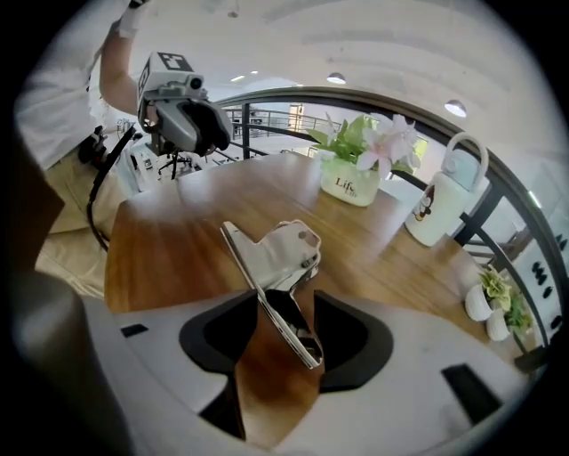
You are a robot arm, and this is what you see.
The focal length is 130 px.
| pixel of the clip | (274, 267) |
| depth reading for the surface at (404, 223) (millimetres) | 234 |
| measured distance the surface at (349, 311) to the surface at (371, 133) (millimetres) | 205 |
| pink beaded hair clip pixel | Can't see any pink beaded hair clip. |
